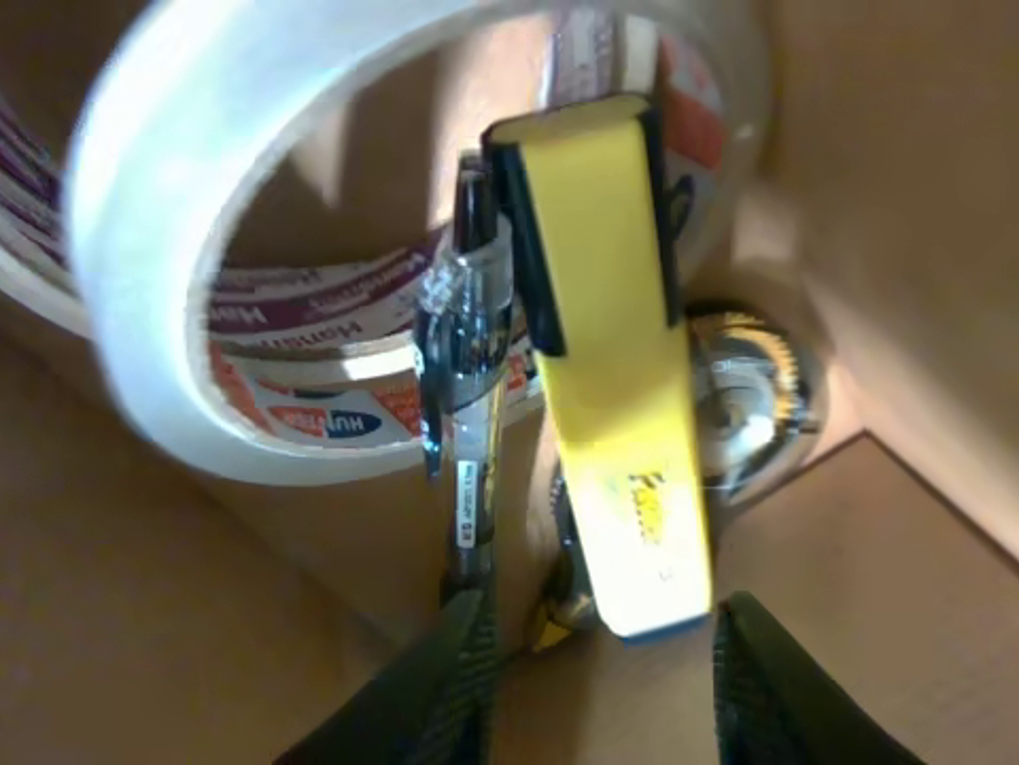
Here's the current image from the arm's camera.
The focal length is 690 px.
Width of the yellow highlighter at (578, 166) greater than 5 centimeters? no
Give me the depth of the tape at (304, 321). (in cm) 11.3 centimeters
